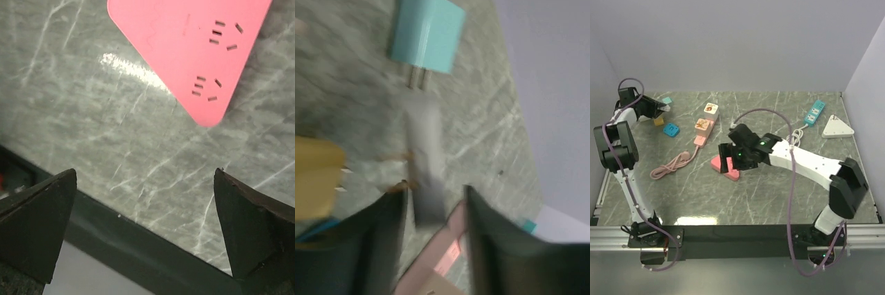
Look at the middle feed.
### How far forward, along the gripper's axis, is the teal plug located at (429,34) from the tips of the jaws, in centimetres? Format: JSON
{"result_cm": 7.8}

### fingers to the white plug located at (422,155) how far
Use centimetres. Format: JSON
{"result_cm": 2.8}

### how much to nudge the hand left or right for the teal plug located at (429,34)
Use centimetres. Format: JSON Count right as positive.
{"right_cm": -0.5}

